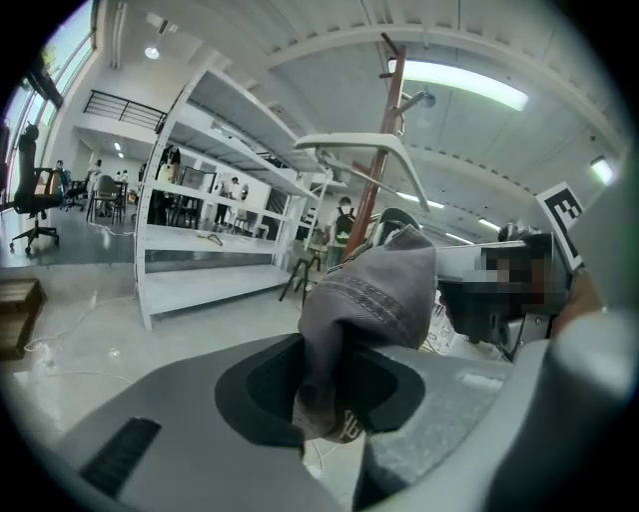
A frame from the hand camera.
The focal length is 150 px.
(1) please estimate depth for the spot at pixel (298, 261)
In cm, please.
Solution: ~169.6 cm
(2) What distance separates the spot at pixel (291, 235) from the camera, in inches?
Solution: ~101.0 in
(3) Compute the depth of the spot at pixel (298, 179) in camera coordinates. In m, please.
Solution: ~2.386 m
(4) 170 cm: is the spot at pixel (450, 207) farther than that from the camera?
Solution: yes
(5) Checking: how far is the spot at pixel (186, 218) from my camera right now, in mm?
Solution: ~2804 mm
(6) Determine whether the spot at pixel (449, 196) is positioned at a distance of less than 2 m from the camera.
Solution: no
